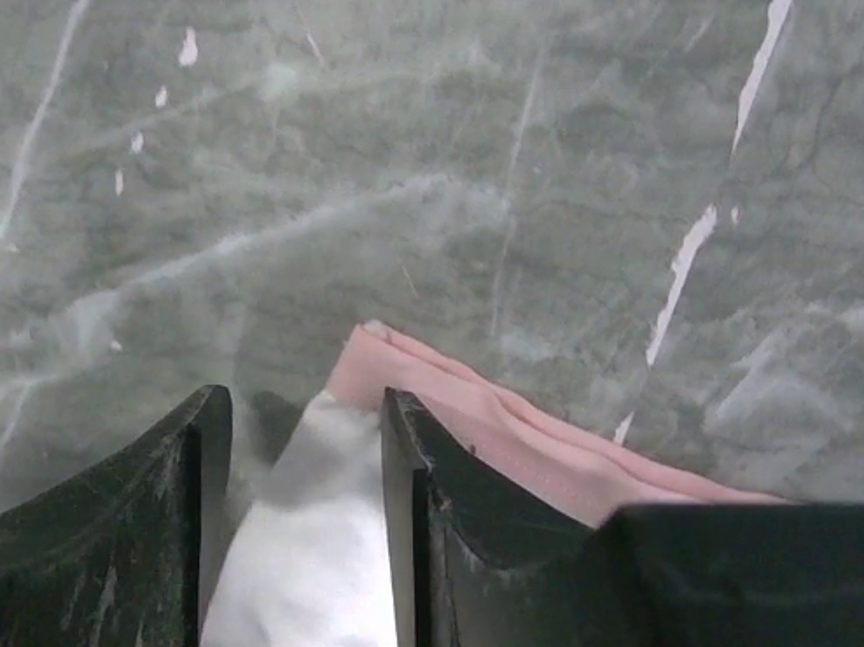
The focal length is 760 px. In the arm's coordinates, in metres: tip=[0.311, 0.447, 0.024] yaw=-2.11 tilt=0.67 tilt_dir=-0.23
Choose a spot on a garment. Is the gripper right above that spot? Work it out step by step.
Garment: at (298, 621)
Where the gripper would land: (319, 390)
Error right in the image ≈ -0.005 m
Error up in the image ≈ -0.053 m
Image right, in the arm's axes = (cos(yaw), sin(yaw)) = (cos(-2.11), sin(-2.11)) = (-0.513, -0.858)
Image up, in the arm's axes = (-sin(yaw), cos(yaw)) = (0.858, -0.513)
Move = error right · image right + error up · image up = -0.005 · (-0.513, -0.858) + (-0.053) · (0.858, -0.513) = (-0.043, 0.031) m
Goal = tip + move = (0.311, 0.447) + (-0.043, 0.031) = (0.268, 0.478) m
Length of the move = √((-0.043)² + 0.031²) = 0.053 m
Lined up (within 0.02 m)? 0.053 ≥ 0.02, so no
